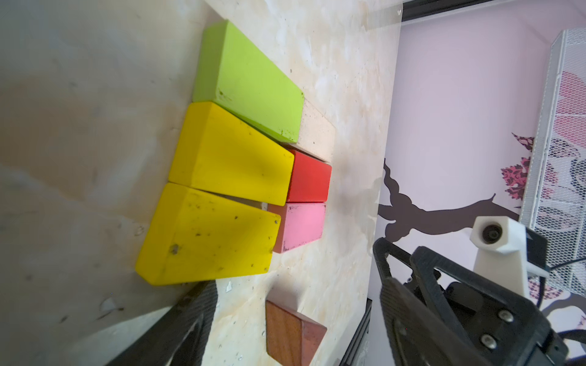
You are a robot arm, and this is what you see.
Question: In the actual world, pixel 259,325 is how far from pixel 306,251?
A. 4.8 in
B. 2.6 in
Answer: B. 2.6 in

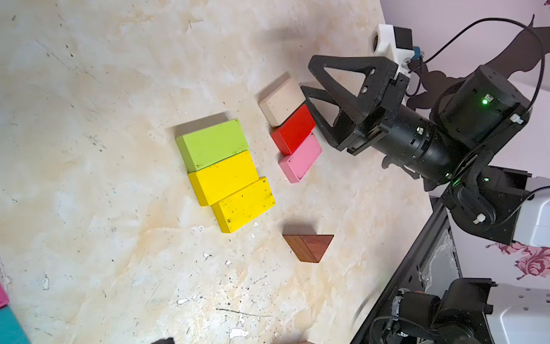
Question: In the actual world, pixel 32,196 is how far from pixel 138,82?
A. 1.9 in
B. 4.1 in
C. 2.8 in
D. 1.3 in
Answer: B. 4.1 in

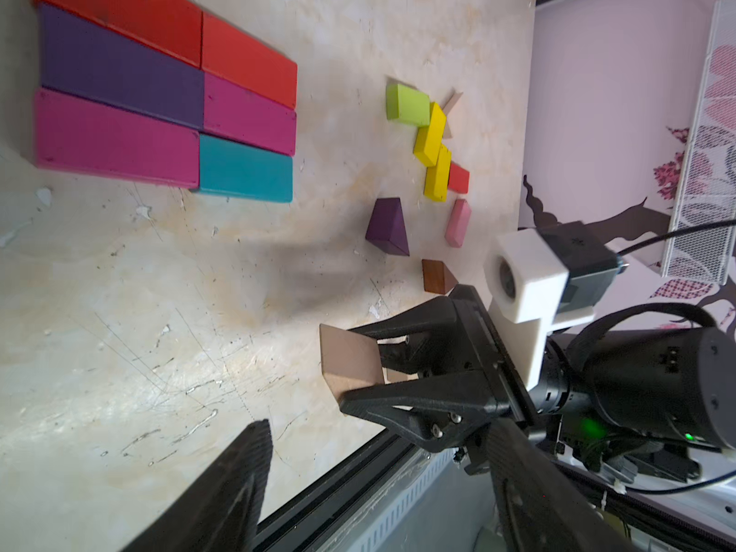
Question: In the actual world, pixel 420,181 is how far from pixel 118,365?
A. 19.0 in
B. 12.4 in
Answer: B. 12.4 in

